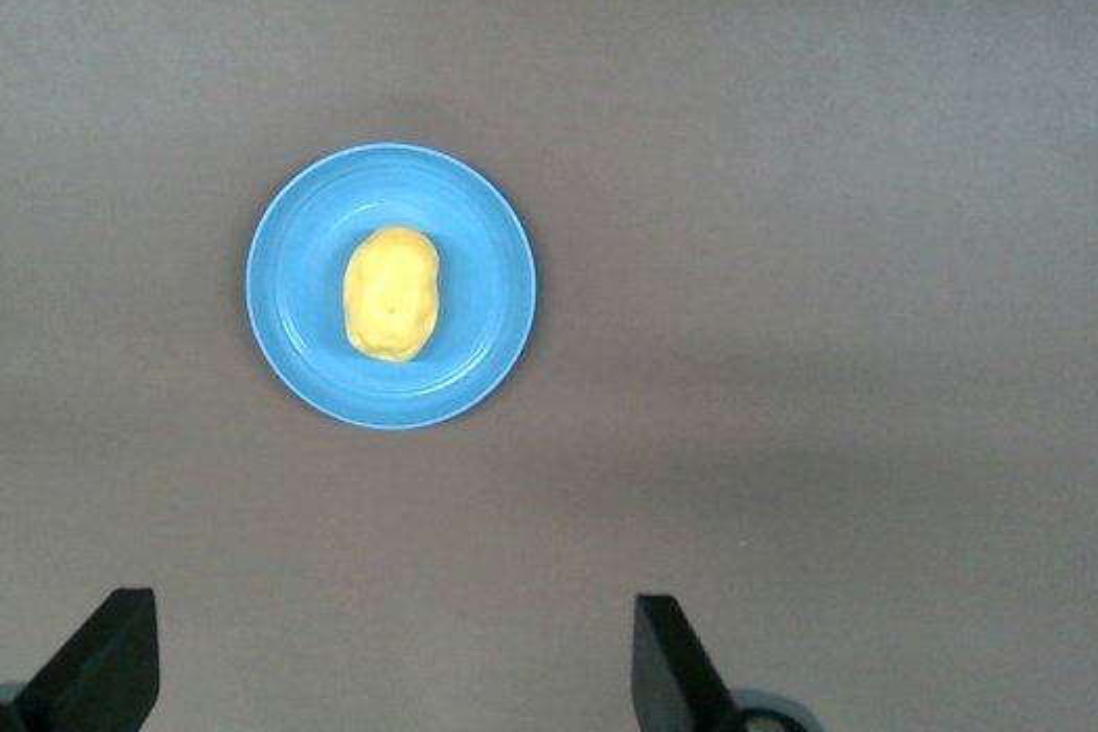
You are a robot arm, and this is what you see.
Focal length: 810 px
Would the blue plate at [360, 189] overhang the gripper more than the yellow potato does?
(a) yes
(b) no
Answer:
a
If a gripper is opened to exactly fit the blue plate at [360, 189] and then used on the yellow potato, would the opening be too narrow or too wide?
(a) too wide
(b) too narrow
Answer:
a
